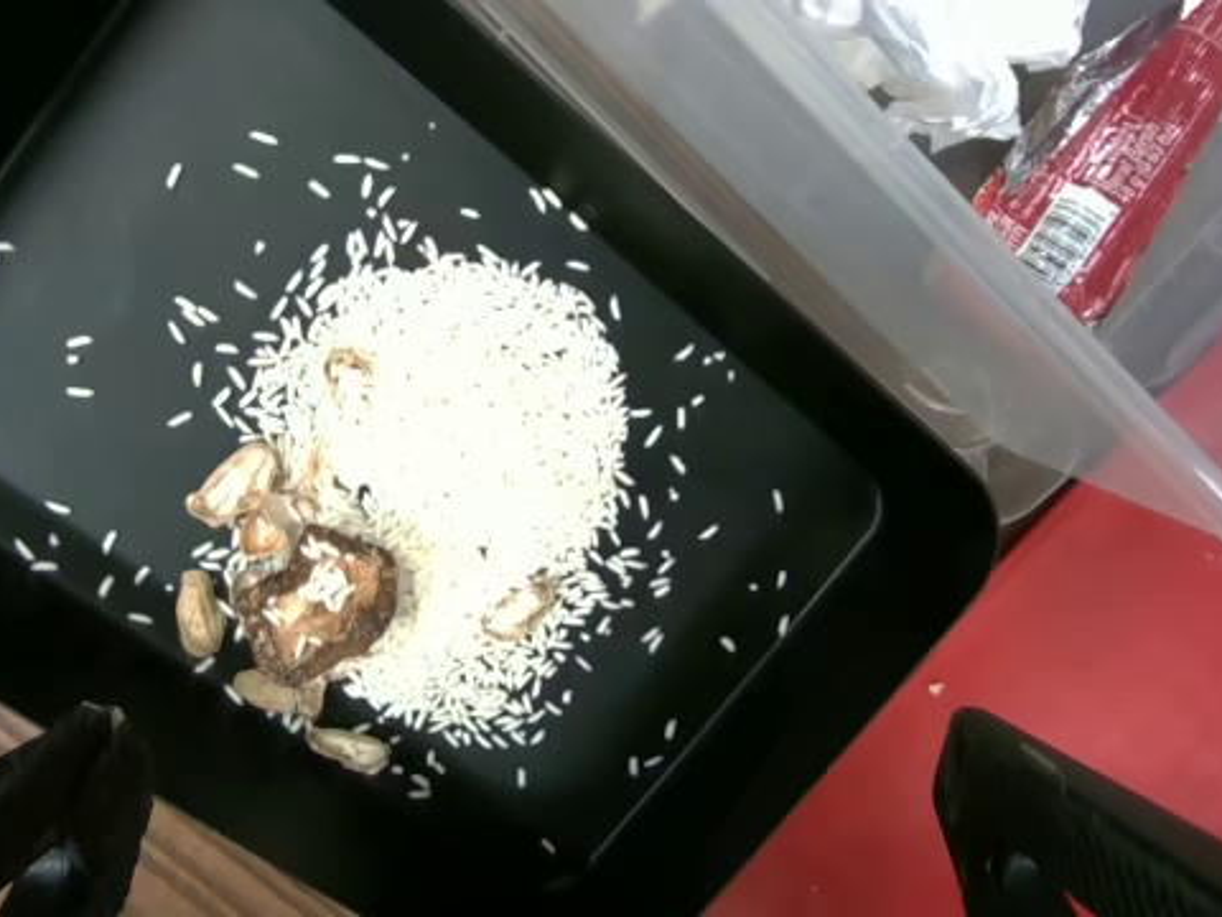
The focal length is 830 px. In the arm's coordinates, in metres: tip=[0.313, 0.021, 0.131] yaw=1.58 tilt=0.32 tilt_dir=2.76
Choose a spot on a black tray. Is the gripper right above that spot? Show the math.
Black tray: at (8, 230)
Going straight down, the gripper lands at: (479, 506)
Offset right in the picture ≈ -0.117 m
Offset up in the picture ≈ 0.071 m
Picture right, in the arm's axes = (cos(yaw), sin(yaw)) = (cos(1.58), sin(1.58)) = (-0.009, 1.000)
Picture up, in the arm's axes = (-sin(yaw), cos(yaw)) = (-1.000, -0.009)
Move = offset right × picture right + offset up × picture up = -0.117 × (-0.009, 1.000) + 0.071 × (-1.000, -0.009) = (-0.070, -0.118) m
Goal = tip + move = (0.313, 0.021) + (-0.070, -0.118) = (0.243, -0.097) m
Length of the move = √((-0.070)² + (-0.118)²) = 0.137 m
Lined up (within 0.02 m)? 0.137 ≥ 0.02, so no
